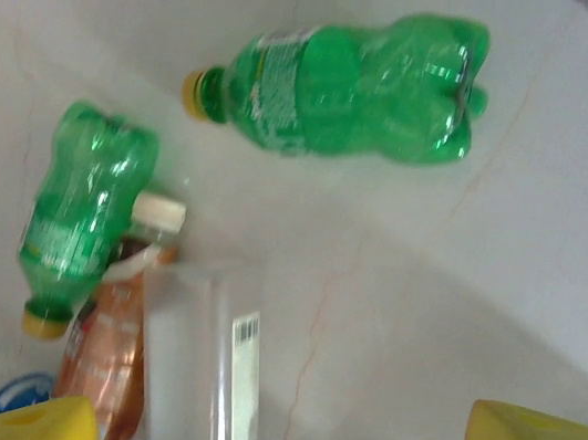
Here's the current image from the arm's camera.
I'm curious how wide the green soda bottle at 390,91 is. Report lengths in centimetres. 5.5 cm.
